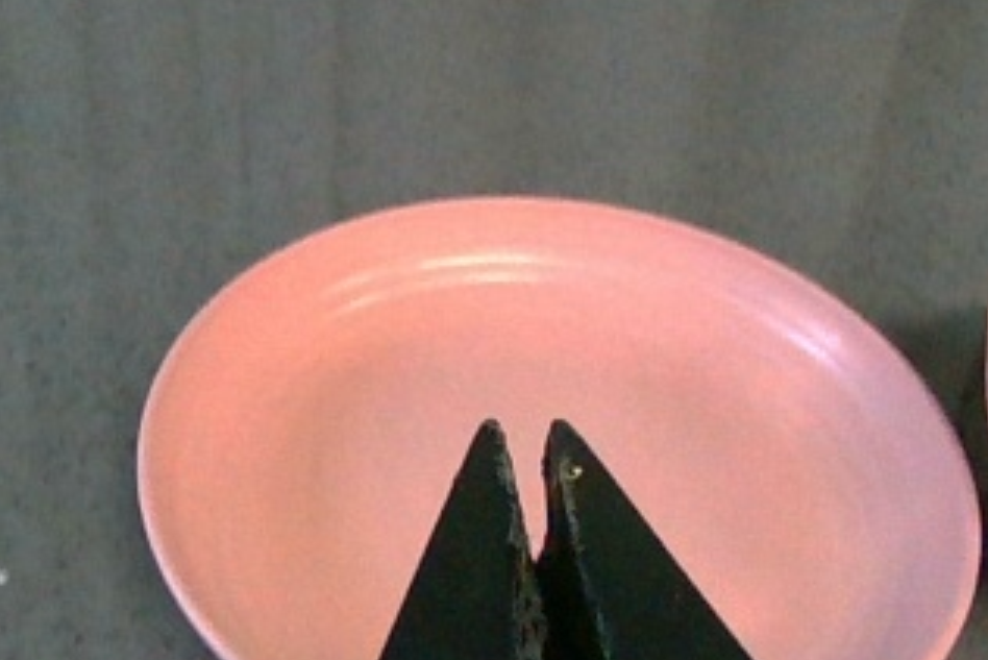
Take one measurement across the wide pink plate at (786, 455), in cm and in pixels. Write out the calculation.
Actual size ≈ 19.2 cm
Edge pixels: (138, 468), (970, 478)
Size in the image = √((970 - 138)² + (478 - 468)²) = 832 px
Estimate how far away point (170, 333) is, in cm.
37.5
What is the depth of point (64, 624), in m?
0.28
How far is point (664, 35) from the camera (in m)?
0.57
